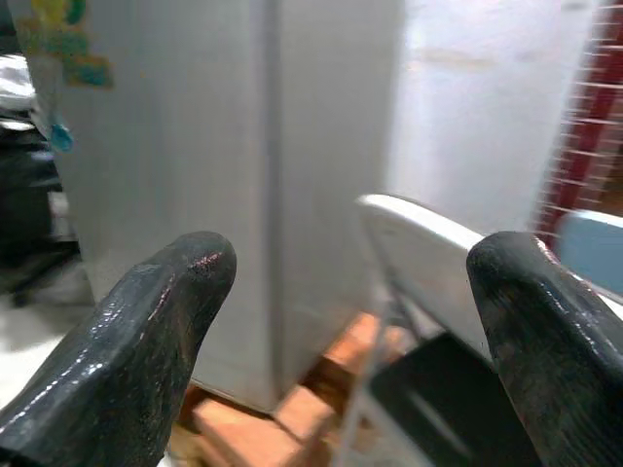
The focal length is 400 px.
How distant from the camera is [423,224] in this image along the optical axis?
37.4 cm

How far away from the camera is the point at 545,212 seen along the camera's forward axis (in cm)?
70.9

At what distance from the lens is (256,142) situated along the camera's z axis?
0.504 meters

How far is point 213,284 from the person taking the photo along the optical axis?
3.47 inches

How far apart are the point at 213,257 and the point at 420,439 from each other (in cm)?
55.1

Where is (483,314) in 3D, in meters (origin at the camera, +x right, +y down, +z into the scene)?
(0.042, 0.020, 0.094)

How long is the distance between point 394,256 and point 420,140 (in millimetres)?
435

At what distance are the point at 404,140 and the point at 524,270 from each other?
805 millimetres

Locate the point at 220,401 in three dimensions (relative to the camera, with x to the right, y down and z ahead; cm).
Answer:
(-18.9, 35.6, 81.1)

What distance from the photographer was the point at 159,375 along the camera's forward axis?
0.216ft

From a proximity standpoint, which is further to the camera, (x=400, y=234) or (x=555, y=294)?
(x=400, y=234)

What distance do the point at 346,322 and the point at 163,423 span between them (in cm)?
87.7

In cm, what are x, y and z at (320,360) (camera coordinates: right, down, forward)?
(2.2, 29.2, 87.5)

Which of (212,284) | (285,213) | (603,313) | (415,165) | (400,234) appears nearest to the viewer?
(603,313)

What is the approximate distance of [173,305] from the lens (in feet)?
0.229

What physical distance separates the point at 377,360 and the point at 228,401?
14.41 inches

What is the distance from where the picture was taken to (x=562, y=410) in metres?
0.066

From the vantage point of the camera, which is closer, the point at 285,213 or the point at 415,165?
the point at 285,213

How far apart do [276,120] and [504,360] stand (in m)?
0.453

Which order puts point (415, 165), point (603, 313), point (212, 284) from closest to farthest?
1. point (603, 313)
2. point (212, 284)
3. point (415, 165)

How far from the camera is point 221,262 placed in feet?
0.302

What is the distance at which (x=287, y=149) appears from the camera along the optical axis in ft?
1.720

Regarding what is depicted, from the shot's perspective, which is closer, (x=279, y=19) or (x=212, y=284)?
(x=212, y=284)
